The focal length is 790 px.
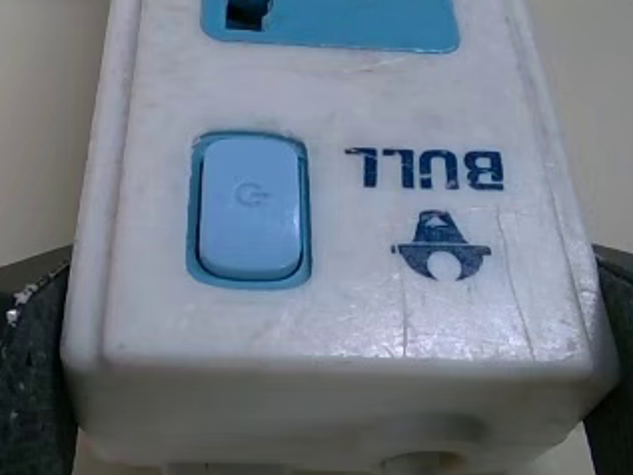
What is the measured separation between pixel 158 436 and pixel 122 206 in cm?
2.6

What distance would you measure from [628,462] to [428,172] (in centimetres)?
3.6

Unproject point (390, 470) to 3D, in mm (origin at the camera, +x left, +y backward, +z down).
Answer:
(-8, -91, 26)

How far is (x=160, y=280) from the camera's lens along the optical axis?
0.08 meters

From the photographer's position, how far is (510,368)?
0.08m

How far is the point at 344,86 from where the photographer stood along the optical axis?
95 millimetres

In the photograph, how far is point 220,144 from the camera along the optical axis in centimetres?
8.7

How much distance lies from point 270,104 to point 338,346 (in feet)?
0.10

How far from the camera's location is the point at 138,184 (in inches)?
3.28

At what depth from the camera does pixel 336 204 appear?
0.282 feet

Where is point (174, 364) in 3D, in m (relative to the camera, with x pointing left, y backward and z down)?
(0.014, -0.075, 0.012)

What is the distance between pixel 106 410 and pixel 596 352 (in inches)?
1.98

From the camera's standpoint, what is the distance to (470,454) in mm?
93

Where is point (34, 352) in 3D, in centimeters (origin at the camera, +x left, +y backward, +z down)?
(2.7, -7.3, 1.1)

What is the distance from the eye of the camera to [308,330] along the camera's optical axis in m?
0.08

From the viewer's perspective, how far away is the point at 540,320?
8.3 cm

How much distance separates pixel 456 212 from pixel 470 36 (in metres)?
0.03
